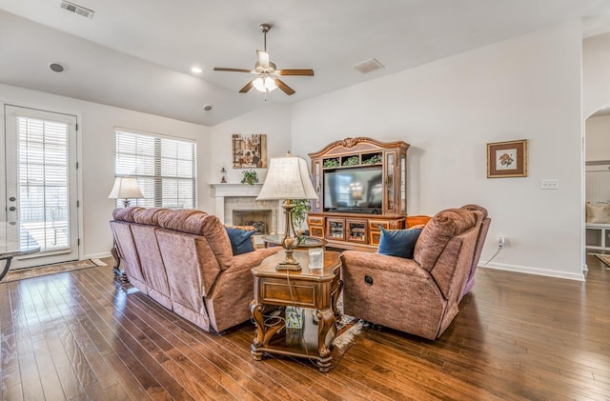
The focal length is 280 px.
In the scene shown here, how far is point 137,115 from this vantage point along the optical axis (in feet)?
17.5

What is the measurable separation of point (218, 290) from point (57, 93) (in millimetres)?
4691

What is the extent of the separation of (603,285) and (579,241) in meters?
0.54

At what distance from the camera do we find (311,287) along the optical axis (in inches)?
69.7

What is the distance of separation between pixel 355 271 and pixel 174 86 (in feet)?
15.7

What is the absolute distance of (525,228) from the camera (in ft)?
12.7

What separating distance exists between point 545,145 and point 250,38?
4276 millimetres

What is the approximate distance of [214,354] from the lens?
1939mm

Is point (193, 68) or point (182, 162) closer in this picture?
point (193, 68)

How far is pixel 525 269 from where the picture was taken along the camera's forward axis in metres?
3.87

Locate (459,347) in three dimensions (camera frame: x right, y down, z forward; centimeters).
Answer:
(113, 107, 200)

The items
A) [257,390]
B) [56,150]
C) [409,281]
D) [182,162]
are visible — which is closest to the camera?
[257,390]

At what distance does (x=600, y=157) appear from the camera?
5797mm

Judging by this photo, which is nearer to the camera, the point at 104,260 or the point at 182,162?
the point at 104,260

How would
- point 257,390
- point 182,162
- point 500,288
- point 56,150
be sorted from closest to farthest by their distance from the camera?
point 257,390
point 500,288
point 56,150
point 182,162

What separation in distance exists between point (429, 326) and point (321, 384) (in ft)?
2.98

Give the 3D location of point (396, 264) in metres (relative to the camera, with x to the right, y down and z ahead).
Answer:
(0.69, 0.48, 2.09)

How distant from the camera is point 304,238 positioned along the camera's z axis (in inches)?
148

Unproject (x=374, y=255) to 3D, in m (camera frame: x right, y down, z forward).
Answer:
(0.57, 0.45, 2.26)

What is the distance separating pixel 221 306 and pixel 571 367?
241 cm

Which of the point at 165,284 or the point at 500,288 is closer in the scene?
the point at 165,284

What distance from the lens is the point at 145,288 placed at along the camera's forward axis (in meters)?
3.05

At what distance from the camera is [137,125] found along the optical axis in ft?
17.5
